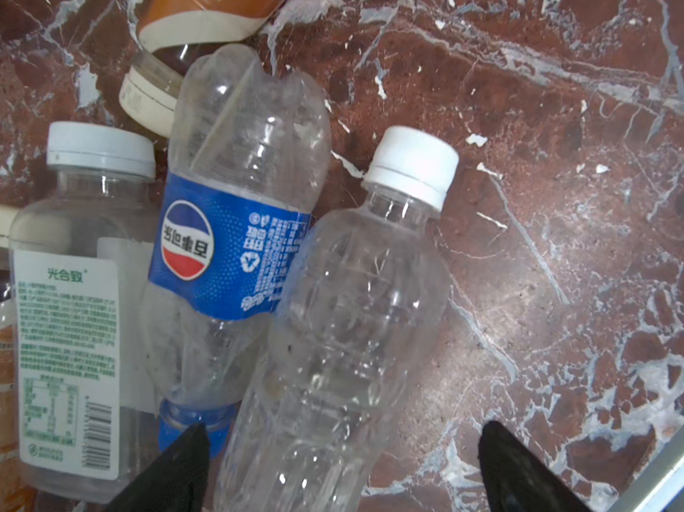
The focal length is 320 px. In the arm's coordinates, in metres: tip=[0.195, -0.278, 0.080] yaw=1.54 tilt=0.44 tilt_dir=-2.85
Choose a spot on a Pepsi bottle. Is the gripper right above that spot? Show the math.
Pepsi bottle: pixel (248, 154)
Where the gripper would land: (349, 414)
Error right in the image ~ -0.033 m
Error up in the image ~ 0.082 m
Image right, in the arm's axes = (cos(yaw), sin(yaw)) = (cos(1.54), sin(1.54)) = (0.031, 1.000)
Image up, in the arm's axes = (-sin(yaw), cos(yaw)) = (-1.000, 0.031)
Move = error right * image right + error up * image up = -0.033 * (0.031, 1.000) + 0.082 * (-1.000, 0.031) = (-0.083, -0.030) m
Target = tip + move = (0.195, -0.278) + (-0.083, -0.030) = (0.112, -0.308) m
Length of the move = sqrt((-0.083)**2 + (-0.030)**2) = 0.088 m
Lined up (within 0.02 m)? 0.088 >= 0.02, so no
